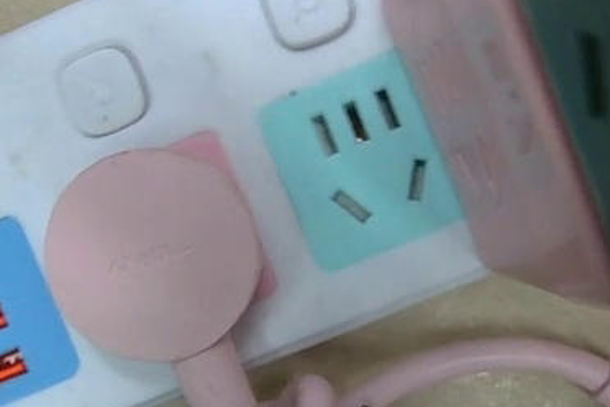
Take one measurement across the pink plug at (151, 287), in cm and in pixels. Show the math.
Real size ≈ 3.4 cm
Edges: (50, 282), (253, 292)
Size in the image = √((253 - 50)² + (292 - 282)²) = 203 px
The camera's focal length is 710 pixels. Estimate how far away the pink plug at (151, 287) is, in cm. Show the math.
Depth = focal length × real size / size in the image = 710 × 3.4 / 203 = 11.9 cm
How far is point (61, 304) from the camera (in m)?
0.120
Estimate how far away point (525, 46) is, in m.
0.076
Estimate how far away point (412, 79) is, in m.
0.126
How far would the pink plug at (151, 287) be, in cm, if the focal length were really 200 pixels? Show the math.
Depth = focal length × real size / size in the image = 200 × 3.4 / 203 = 3.3 cm
